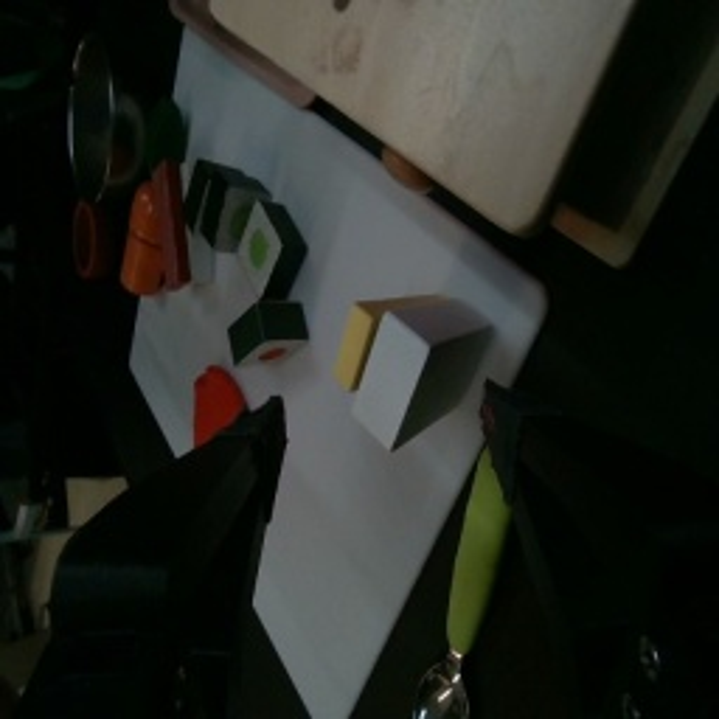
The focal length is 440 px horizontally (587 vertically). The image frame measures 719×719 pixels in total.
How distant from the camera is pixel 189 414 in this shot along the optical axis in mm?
399

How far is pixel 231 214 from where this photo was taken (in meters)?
0.291

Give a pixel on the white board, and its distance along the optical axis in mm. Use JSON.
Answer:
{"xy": [352, 551], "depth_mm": 274}

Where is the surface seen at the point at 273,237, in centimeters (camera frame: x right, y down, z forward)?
(-5.5, -5.6, 27.5)

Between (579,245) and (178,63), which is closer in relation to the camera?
(579,245)

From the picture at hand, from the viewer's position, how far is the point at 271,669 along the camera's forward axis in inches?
13.26

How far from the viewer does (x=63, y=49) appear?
503 mm

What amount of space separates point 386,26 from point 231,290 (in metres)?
0.257

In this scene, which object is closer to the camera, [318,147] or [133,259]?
[318,147]

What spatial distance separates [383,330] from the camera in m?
0.162

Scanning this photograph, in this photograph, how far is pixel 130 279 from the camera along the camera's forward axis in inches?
15.83

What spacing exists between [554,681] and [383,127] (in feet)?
0.654

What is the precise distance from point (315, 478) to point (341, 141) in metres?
0.160

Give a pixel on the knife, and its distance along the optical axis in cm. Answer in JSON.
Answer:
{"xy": [484, 551], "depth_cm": 20.6}

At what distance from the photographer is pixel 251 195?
0.294 meters

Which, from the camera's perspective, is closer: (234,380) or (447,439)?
(447,439)

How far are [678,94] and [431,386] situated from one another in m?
0.117

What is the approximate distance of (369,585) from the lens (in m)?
0.266

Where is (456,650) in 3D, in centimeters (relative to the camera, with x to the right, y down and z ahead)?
(4.8, 11.1, 22.1)
